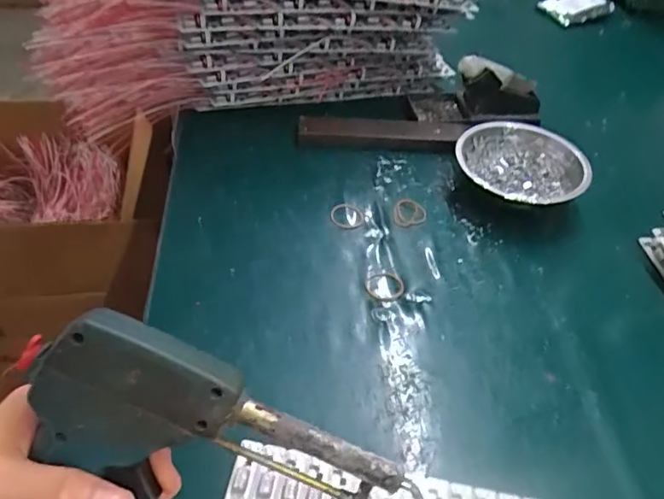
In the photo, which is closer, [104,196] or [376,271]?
[376,271]

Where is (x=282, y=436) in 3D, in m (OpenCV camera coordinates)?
(-0.023, 0.086, 0.250)

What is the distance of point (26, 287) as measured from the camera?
0.819 meters

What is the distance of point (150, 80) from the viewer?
1.867ft

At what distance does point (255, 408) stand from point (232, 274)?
0.221 meters

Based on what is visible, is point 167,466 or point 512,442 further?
point 512,442

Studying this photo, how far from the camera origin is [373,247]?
48.7cm

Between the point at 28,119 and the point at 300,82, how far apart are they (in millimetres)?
586

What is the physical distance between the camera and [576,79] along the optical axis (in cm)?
92.7

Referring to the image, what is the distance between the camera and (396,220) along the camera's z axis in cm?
51.4

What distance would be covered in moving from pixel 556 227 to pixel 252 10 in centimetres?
35.8

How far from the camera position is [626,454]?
369 mm

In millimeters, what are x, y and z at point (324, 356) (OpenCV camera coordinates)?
(-5, 79, 401)

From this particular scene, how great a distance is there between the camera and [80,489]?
23.2 centimetres

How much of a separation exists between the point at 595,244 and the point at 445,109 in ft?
0.796

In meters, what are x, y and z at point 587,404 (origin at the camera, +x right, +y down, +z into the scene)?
(0.185, 0.112, 0.394)

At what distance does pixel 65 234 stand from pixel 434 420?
0.595 m

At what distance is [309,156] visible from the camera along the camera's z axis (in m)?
0.584

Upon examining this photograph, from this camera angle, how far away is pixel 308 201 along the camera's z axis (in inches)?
21.37

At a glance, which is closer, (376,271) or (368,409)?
(368,409)

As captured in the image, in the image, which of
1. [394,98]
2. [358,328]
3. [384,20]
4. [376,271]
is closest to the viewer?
[358,328]

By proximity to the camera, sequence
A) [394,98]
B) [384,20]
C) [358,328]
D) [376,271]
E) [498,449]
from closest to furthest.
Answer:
[498,449] < [358,328] < [376,271] < [384,20] < [394,98]
